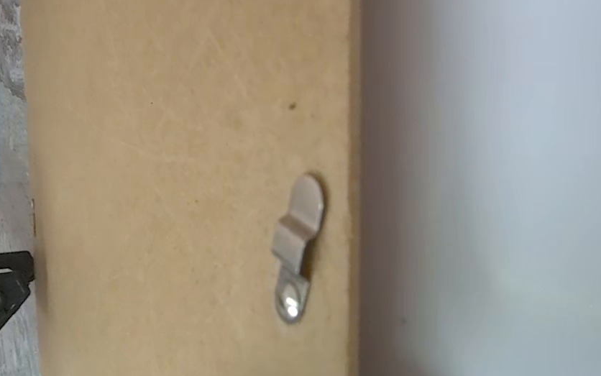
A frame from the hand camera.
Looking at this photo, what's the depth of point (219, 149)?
9.3 centimetres
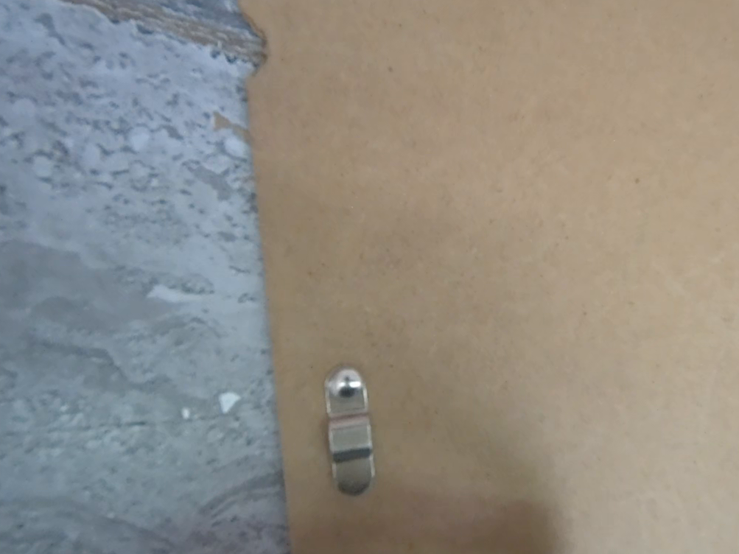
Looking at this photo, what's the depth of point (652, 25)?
10.4 centimetres
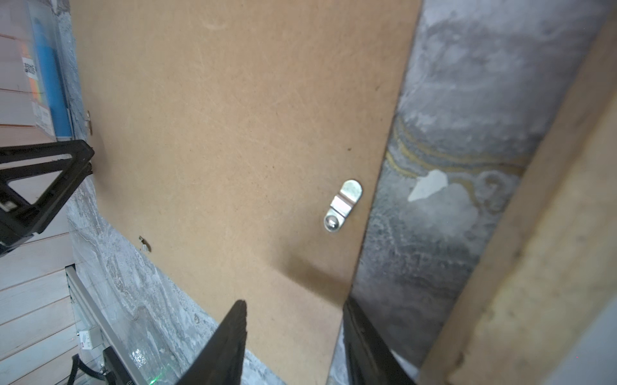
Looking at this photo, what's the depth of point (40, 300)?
43.7 centimetres
